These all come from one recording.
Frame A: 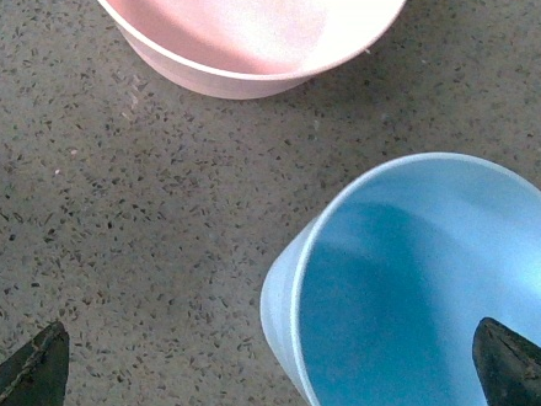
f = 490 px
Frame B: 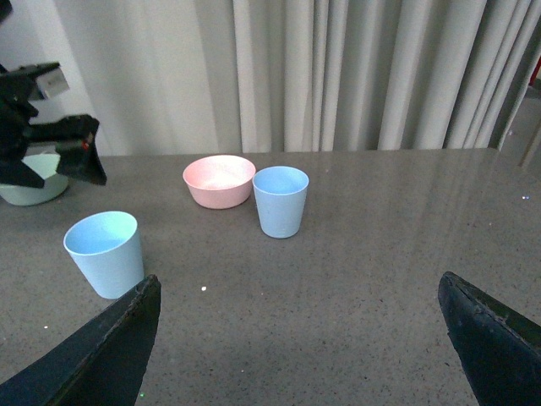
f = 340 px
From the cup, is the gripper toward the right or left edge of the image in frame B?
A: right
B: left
A: right
